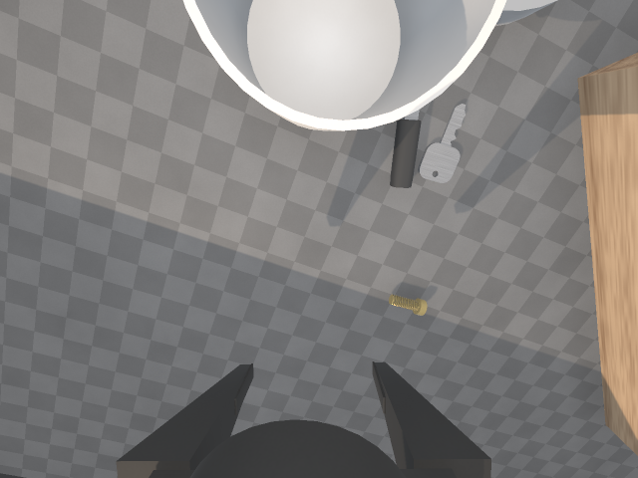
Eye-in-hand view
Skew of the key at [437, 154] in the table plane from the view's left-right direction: 74 degrees
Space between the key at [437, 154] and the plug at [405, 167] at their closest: 0.006 m
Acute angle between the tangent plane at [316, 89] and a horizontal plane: 0 degrees
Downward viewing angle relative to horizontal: 69 degrees
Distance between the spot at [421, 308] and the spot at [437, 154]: 0.110 m
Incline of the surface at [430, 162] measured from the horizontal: 0 degrees
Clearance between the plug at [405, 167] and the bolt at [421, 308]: 0.082 m
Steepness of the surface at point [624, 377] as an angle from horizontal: 90 degrees
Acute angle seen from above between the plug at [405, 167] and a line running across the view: 88 degrees
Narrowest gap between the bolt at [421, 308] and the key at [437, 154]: 0.087 m
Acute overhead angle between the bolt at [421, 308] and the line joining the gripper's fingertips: 20 degrees
